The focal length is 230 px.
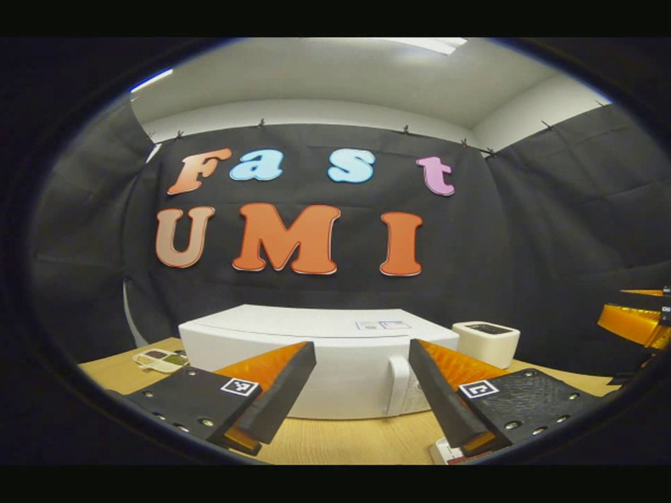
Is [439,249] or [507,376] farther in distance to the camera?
[439,249]

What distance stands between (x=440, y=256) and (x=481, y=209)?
26.4 cm

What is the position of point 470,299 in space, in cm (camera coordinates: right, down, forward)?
(41.5, 16.8, 58.4)

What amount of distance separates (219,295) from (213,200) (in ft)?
1.233

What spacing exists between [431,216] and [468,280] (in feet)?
0.903

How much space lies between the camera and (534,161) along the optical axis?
62.1 centimetres

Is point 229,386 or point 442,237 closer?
point 229,386

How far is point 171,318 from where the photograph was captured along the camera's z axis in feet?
2.204

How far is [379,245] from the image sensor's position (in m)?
0.710

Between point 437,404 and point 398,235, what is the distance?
0.665m

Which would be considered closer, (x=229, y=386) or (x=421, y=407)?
(x=229, y=386)

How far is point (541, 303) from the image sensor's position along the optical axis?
47.9 cm

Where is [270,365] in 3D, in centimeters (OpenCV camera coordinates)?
(-3.9, 7.3, 10.8)

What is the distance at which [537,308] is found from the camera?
0.481 metres

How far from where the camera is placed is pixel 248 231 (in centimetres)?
69.1

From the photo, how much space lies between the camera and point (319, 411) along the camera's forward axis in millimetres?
245

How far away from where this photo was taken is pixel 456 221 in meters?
0.675
